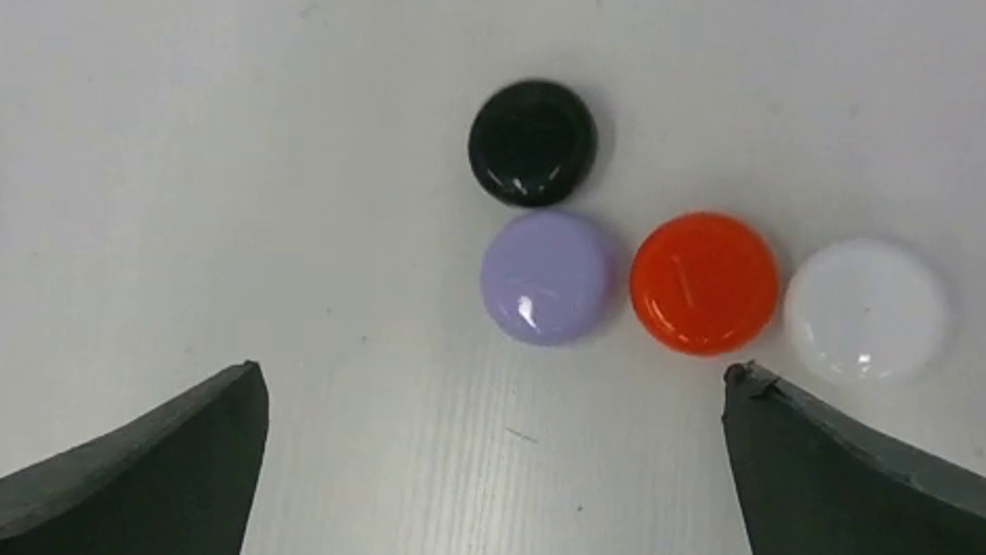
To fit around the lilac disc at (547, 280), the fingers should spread 5.0 cm.
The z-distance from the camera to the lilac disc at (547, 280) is 29.8 cm.
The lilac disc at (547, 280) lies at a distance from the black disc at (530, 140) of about 5.2 cm.
